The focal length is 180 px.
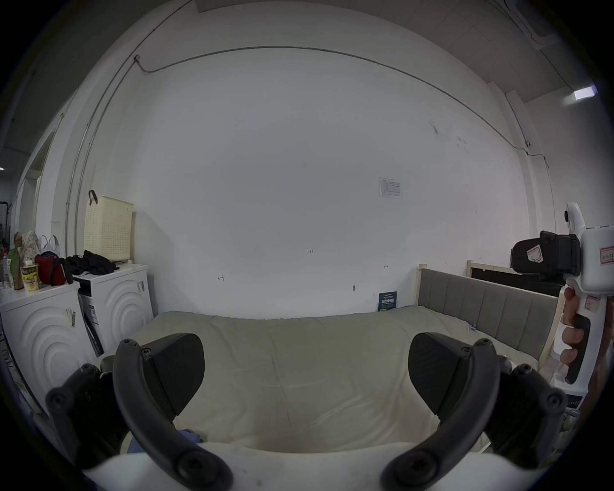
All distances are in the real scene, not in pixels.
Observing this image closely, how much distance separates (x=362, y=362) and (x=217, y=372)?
0.61 metres

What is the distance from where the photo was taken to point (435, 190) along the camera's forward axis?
1400 mm

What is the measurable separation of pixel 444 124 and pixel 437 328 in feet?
7.13

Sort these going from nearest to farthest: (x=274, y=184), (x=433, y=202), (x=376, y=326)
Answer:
(x=376, y=326) < (x=274, y=184) < (x=433, y=202)

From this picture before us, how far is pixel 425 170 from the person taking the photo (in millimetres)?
1381

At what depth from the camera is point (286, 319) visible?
3.878 feet

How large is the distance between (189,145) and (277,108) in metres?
0.78

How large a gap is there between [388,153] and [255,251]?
134.2 centimetres

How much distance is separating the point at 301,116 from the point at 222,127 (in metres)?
0.64

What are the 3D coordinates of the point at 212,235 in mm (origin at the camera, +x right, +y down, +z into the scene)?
(-672, -74, 1179)

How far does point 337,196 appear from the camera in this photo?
1.29 metres

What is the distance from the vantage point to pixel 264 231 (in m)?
1.23

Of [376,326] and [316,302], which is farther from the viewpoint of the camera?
[316,302]

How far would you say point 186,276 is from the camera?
1.16m

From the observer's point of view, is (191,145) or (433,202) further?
(433,202)

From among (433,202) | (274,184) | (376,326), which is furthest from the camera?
(433,202)

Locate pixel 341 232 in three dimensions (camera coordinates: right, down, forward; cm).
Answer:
(24.5, -10.1, 129.8)

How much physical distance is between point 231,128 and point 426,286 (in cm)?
198.4

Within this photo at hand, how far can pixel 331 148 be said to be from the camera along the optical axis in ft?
4.17

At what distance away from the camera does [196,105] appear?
1098mm

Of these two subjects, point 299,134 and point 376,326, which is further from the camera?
point 299,134

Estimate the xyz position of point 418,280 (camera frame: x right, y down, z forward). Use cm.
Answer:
(94.3, 29.0, 134.8)

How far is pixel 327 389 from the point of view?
0.52m
